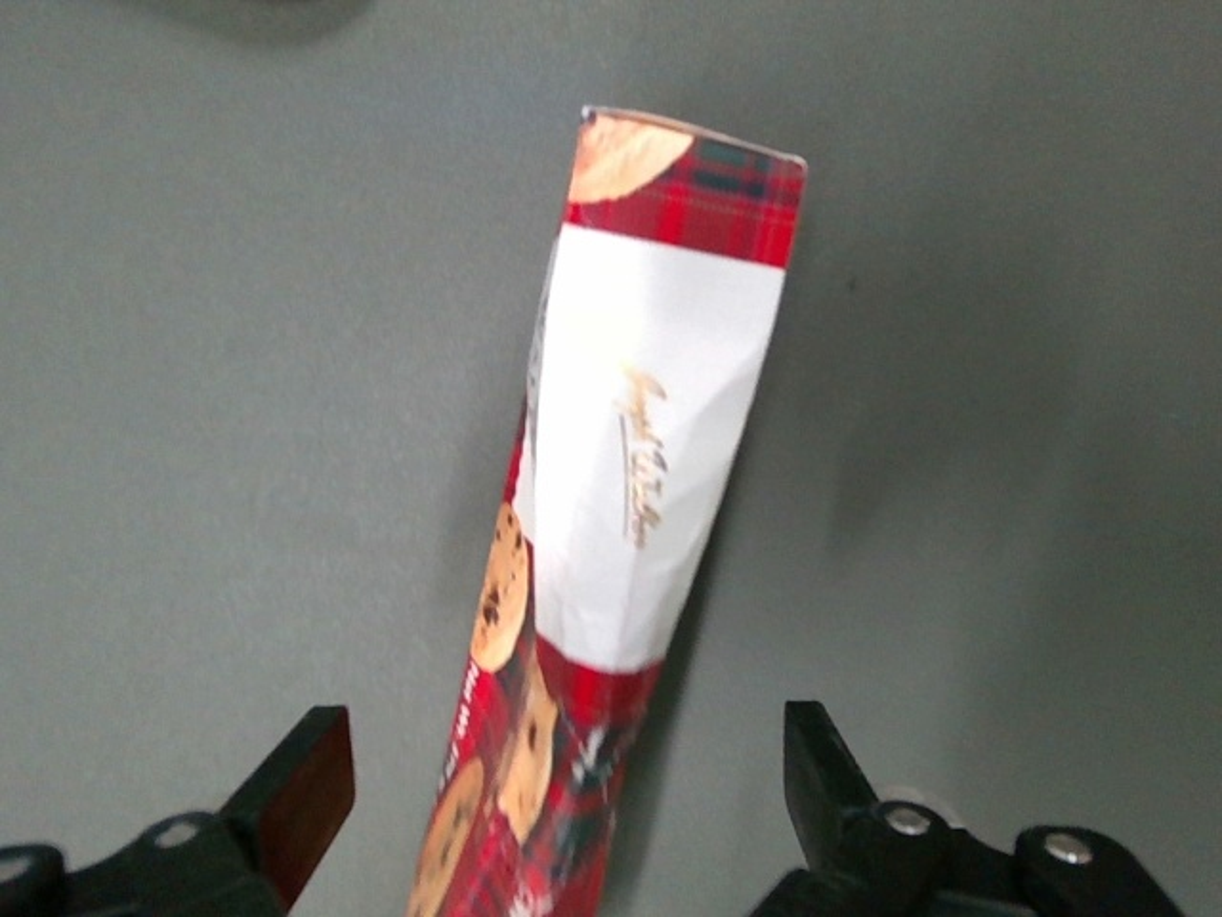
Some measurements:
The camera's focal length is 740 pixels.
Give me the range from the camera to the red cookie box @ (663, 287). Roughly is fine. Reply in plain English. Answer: It's about 110 millimeters away.
